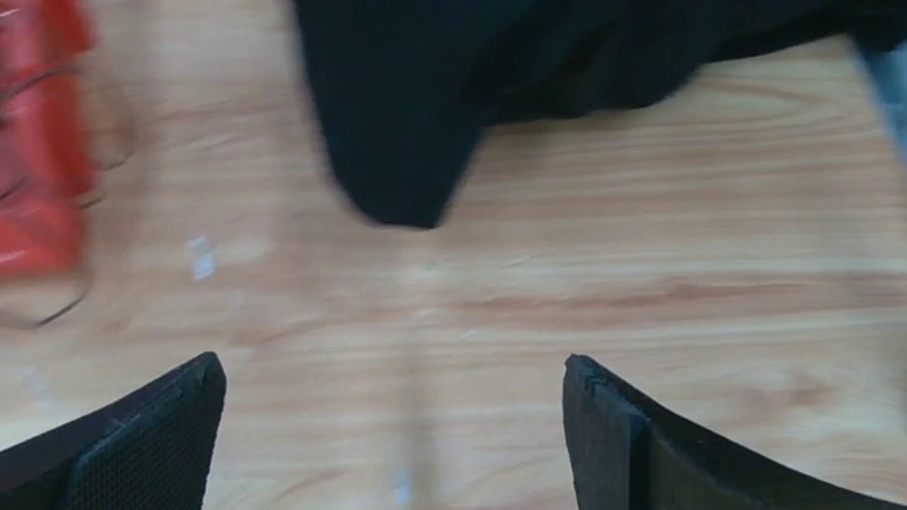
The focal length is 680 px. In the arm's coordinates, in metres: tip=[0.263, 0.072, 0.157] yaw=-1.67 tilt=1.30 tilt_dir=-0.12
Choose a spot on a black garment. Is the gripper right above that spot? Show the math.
Black garment: pixel (490, 15)
Spot straight below the gripper: (386, 482)
Offset right in the picture ≈ 0.020 m
Offset up in the picture ≈ 0.081 m
Picture right, in the arm's axes = (cos(yaw), sin(yaw)) = (cos(-1.67), sin(-1.67)) = (-0.099, -0.995)
Picture up, in the arm's axes = (-sin(yaw), cos(yaw)) = (0.995, -0.099)
Move = offset right × picture right + offset up × picture up = 0.020 × (-0.099, -0.995) + 0.081 × (0.995, -0.099) = (0.079, -0.028) m
Target = tip + move = (0.263, 0.072) + (0.079, -0.028) = (0.342, 0.044) m
Length of the move = √(0.079² + (-0.028)²) = 0.084 m
Lined up (within 0.02 m)? 0.084 ≥ 0.02, so no
